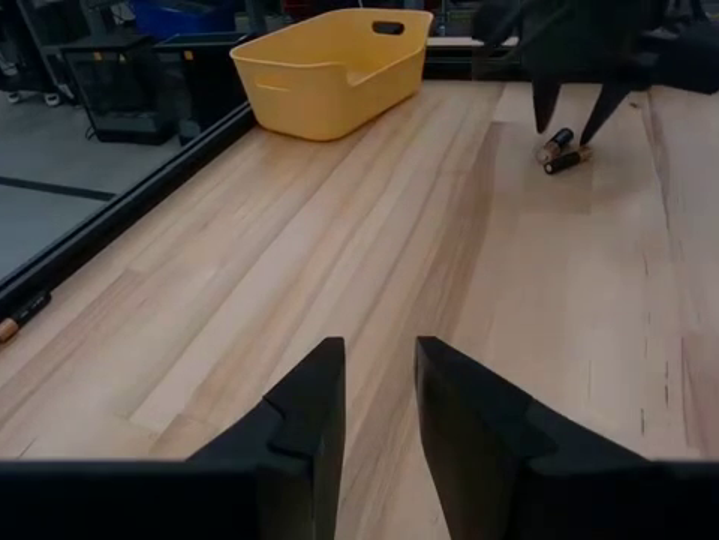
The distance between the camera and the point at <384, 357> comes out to 26.1cm.
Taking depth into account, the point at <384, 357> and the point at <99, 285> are 21.1cm apart.
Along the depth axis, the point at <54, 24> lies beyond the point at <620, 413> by 290.0cm.
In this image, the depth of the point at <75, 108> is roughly 324.1cm.
